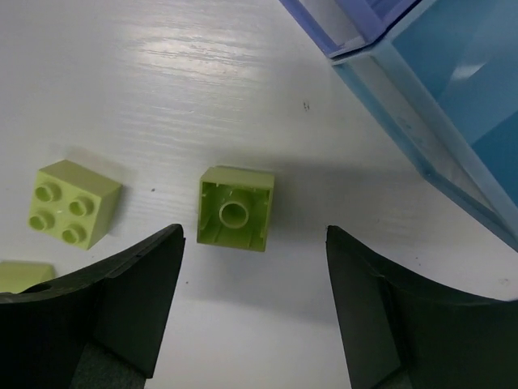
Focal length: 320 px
right of the claw: the lime brick at x=19, y=275?
(A) No (B) Yes
Answer: A
Gripper aimed at the light blue bin at x=438, y=83, within 40 mm?
(A) Yes (B) No
Answer: B
fingertips to the small lime-green studded plastic brick at x=74, y=198 under 40 mm?
(A) Yes (B) No
Answer: B
What distance along the pointing axis separates the jaws from the light blue bin at x=438, y=83?
(A) 41 mm (B) 102 mm (C) 65 mm (D) 26 mm
Answer: A
